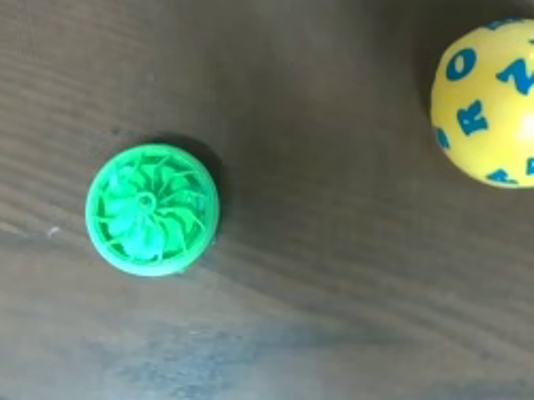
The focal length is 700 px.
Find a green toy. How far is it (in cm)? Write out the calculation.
Position in the image: (154, 195)
Edges: (86, 209), (218, 209)
Size in pixels = 218 - 86 = 132 px
Physical size ≈ 5.1 cm
Distance from the camera = focal length × physical size / size in pixels = 700 × 5.1 / 132 = 27.0 cm
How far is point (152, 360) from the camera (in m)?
0.28
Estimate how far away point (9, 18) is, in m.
0.31
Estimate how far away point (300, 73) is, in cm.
30.8
